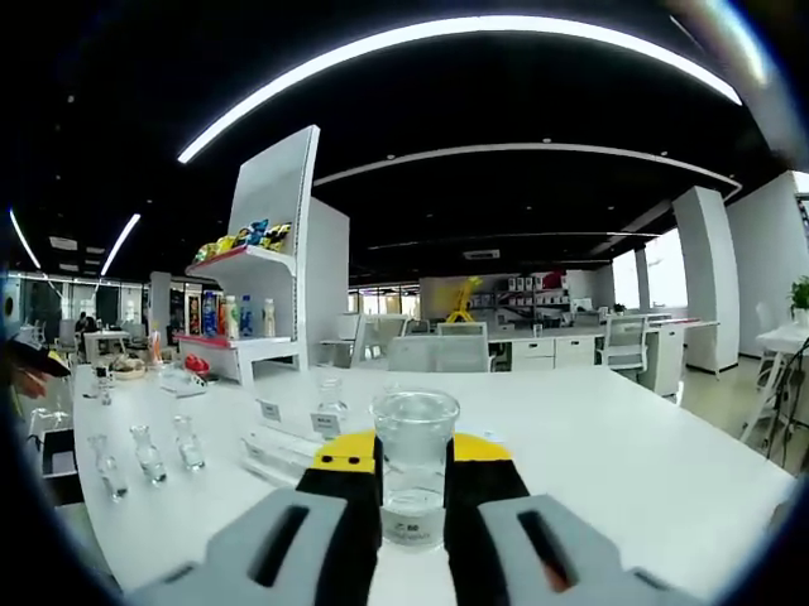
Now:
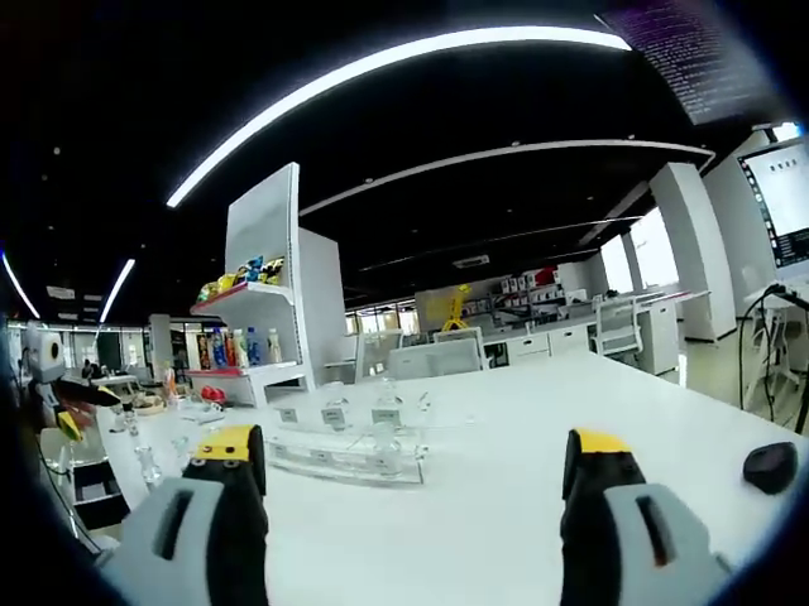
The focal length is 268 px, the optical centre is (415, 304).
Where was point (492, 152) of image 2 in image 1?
[519, 145]
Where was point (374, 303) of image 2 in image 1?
[378, 283]
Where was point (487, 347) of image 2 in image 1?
[491, 345]
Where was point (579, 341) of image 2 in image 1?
[585, 352]
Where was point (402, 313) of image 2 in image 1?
[404, 297]
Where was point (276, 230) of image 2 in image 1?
[286, 194]
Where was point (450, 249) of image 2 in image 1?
[462, 239]
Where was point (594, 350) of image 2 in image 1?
[599, 363]
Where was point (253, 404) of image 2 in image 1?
[238, 380]
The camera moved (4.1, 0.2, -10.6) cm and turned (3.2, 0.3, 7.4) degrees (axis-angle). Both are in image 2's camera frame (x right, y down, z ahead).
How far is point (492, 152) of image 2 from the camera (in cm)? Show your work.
Same point in image 1: (519, 145)
Lens distortion: too large to triangulate
Estimated depth ≈ 249.8 cm
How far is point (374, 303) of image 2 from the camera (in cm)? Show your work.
Same point in image 1: (378, 283)
Lens distortion: small
Without the rotation = (378, 283) rotated by (-3.2, -0.3, -7.4) degrees = (375, 303)
Parallax in x = 375 − 374 = 1 px, too small to triangulate
Estimated depth ≈ 570.5 cm
